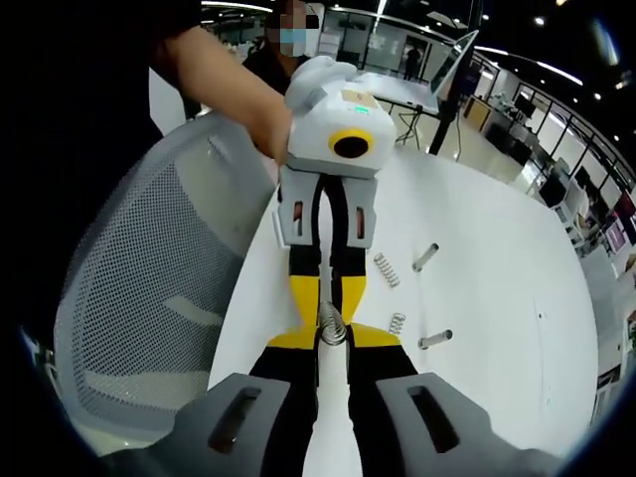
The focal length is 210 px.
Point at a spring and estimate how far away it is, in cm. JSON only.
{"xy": [381, 260], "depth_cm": 29.0}
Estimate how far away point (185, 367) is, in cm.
18.2
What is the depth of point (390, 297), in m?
0.265
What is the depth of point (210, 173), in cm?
24.6
